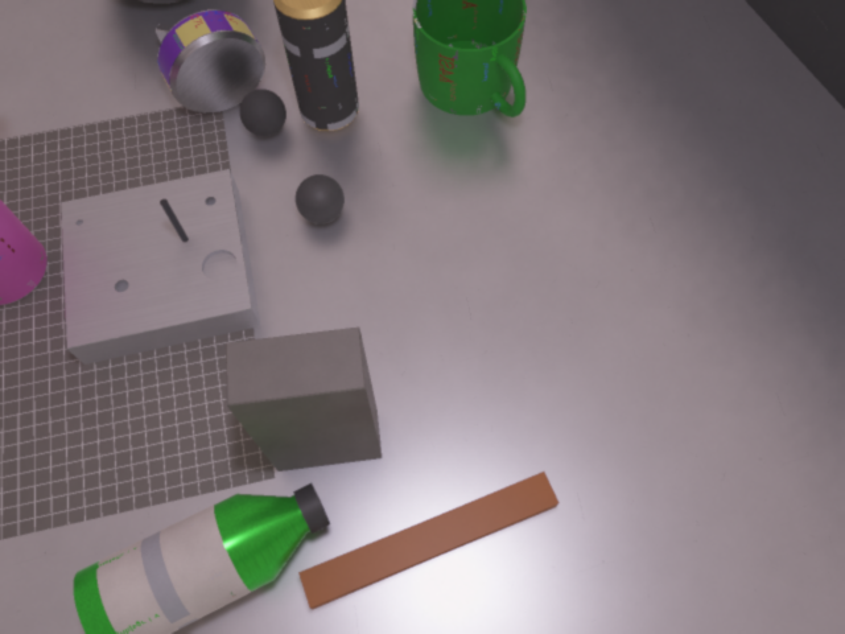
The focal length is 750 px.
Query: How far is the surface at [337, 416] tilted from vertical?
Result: Approximately 0°.
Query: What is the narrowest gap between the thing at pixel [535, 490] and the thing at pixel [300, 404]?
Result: Approximately 5 cm.
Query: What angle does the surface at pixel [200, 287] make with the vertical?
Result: Approximately 90°.
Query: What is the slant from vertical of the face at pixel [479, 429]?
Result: Approximately 90°.
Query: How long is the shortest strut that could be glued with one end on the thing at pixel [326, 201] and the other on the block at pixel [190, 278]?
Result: Approximately 5 cm.
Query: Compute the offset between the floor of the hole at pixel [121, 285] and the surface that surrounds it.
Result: Approximately 1 cm.
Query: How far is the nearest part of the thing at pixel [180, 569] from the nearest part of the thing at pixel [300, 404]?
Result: Approximately 2 cm.
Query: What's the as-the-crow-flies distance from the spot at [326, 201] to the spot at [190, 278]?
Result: Approximately 12 cm.
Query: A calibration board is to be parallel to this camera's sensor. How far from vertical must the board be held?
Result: Approximately 65°.
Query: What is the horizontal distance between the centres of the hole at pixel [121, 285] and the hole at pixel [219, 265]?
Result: Approximately 7 cm.
